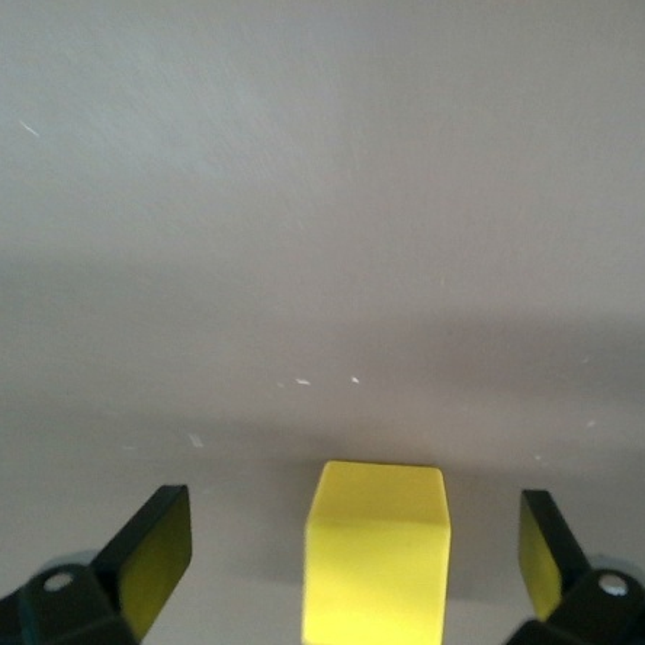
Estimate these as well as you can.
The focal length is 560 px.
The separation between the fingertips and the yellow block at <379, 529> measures four centimetres.
